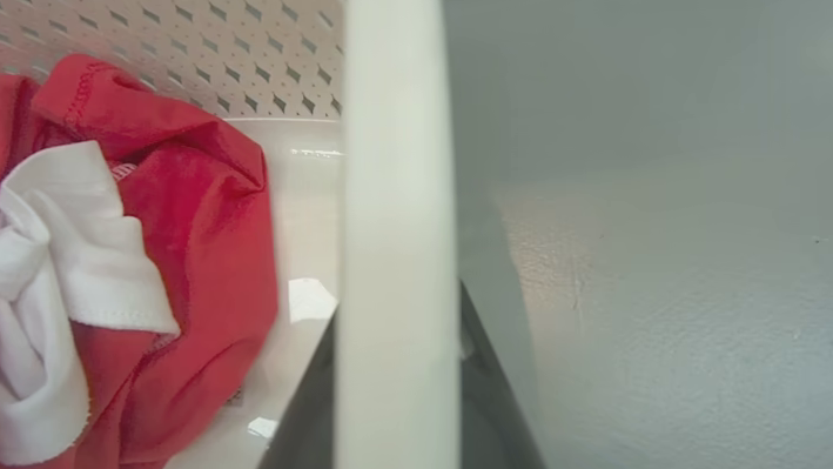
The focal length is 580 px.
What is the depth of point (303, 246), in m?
0.21
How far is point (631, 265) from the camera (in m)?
0.19
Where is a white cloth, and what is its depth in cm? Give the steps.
Position in the image: (61, 268)
Endpoints: (57, 147), (78, 435)
Span in pixels = sqrt((78 - 57)^2 + (435 - 147)^2) = 289 px
True span: about 8.5 cm
Distance from the camera = focal length * true span / span in pixels = 580 * 8.5 / 289 = 17.1 cm
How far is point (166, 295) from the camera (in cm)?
18.2
